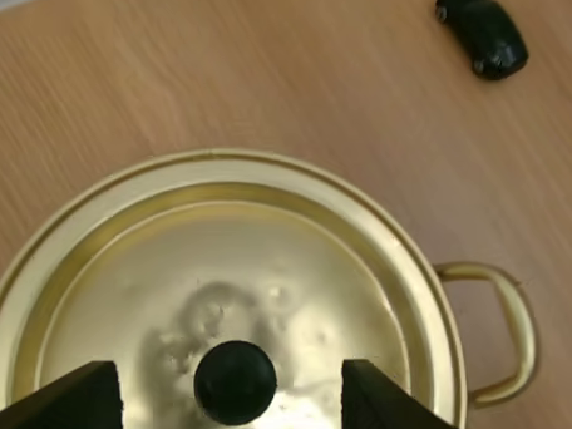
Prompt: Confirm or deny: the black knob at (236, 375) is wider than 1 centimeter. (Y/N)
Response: Y

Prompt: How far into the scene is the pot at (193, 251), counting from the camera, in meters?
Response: 0.179 meters.

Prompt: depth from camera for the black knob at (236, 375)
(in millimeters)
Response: Roughly 153 millimeters.

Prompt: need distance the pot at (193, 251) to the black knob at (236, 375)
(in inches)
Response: 2.0 inches

